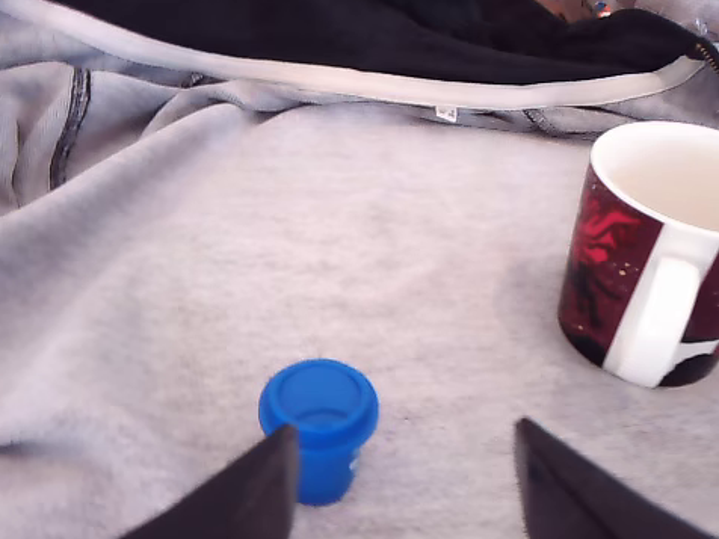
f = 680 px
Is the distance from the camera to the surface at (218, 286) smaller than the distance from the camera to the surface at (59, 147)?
yes
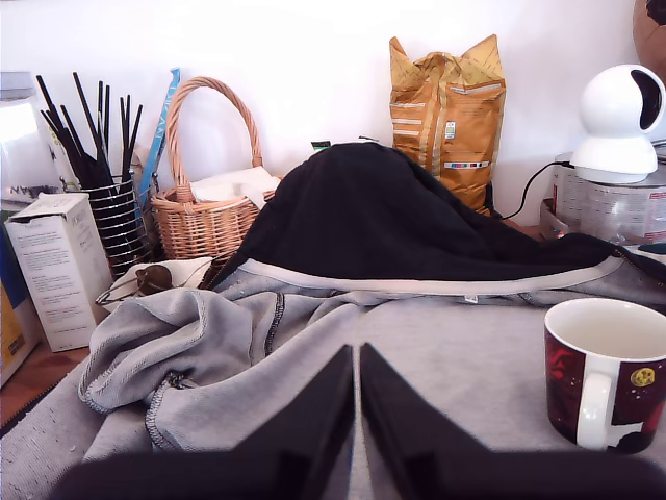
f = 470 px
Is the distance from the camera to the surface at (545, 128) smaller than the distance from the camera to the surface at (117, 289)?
no
